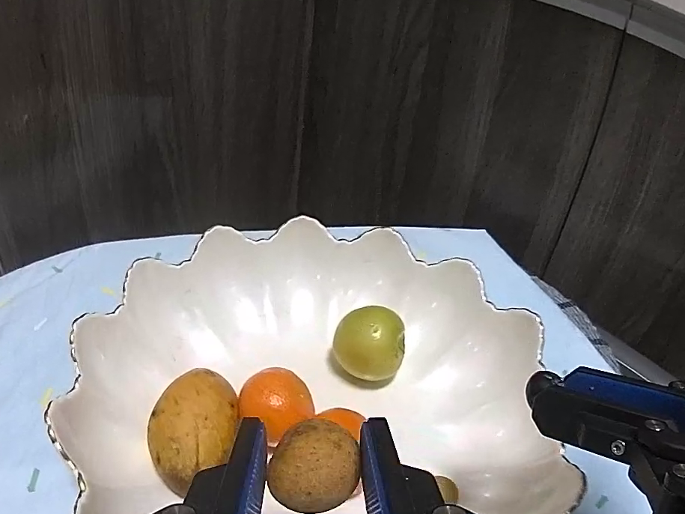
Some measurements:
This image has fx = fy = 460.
> To grasp the green round fruit at [370, 336], what opening width is needed, in centimeters? Answer in a sentence.
For the green round fruit at [370, 336], the width is 4.5 cm.
> Work out how far the green round fruit at [370, 336] is from the camera's viewpoint. Measure in centimeters. Answer in a sentence.
The z-distance from the camera to the green round fruit at [370, 336] is 28.1 cm.
> Which is the far one, the tan round fruit at [316, 461] or the scalloped bowl at [245, 306]? Answer in a sentence.
Of the tan round fruit at [316, 461] and the scalloped bowl at [245, 306], the more remote from the camera is the scalloped bowl.
> How far apart, point to point, are the scalloped bowl at [245, 306] and the green round fruit at [370, 336], in centimeters? Answer in a sentence.
From the scalloped bowl at [245, 306] to the green round fruit at [370, 336] it is 9.4 cm.
